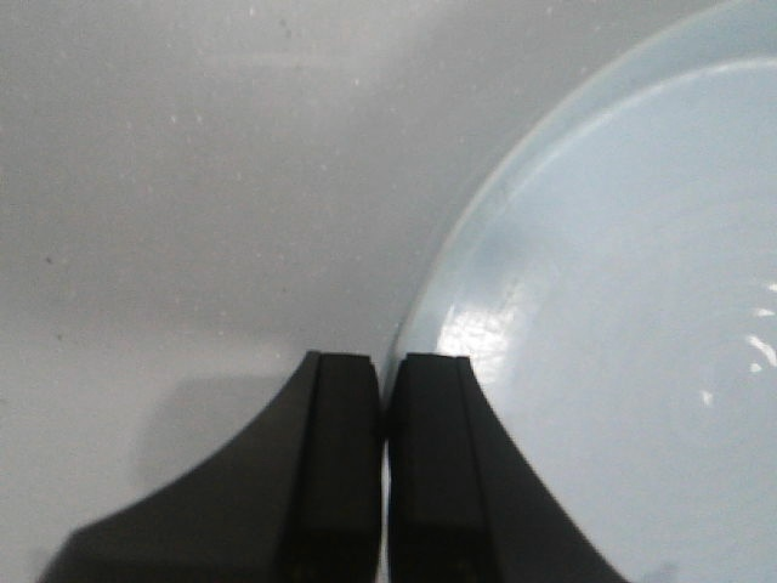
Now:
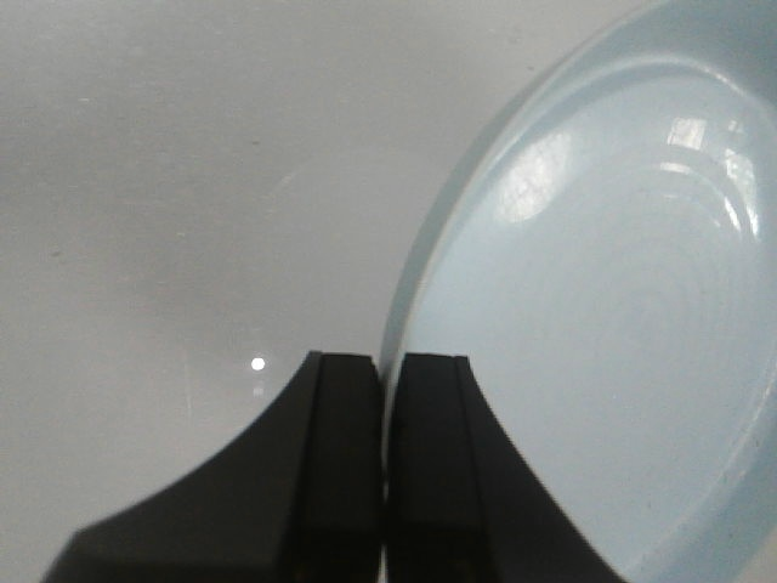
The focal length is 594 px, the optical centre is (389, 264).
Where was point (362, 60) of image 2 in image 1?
out of view
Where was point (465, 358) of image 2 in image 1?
moved
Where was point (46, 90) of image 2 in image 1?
out of view
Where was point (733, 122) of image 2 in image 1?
out of view
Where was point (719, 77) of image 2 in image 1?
out of view
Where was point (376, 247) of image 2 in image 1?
out of view
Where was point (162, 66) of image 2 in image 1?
out of view
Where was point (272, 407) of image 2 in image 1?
on the gripper
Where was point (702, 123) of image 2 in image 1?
out of view
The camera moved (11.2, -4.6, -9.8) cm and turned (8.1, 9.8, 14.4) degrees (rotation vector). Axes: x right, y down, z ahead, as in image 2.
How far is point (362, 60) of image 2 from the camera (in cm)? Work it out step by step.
Match in image 1: out of view, so can't triangulate
Depth by eye ~ 26.3 cm
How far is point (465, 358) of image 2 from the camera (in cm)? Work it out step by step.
Match in image 1: it moved, so can't triangulate
Depth by eye ~ 11.5 cm
